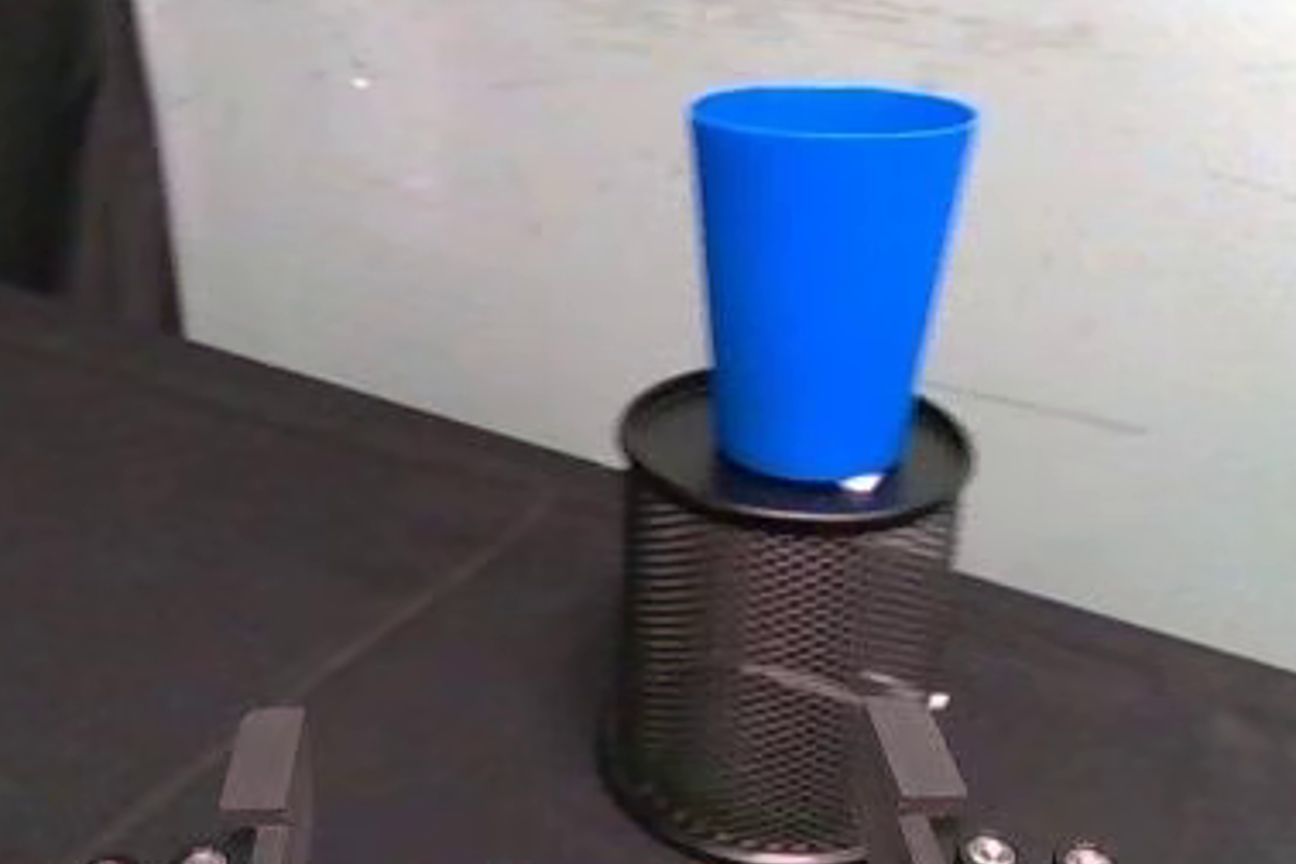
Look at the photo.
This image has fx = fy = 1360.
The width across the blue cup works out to 0.049m.
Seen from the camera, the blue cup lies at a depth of 0.280m.
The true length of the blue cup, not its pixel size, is 0.096m.
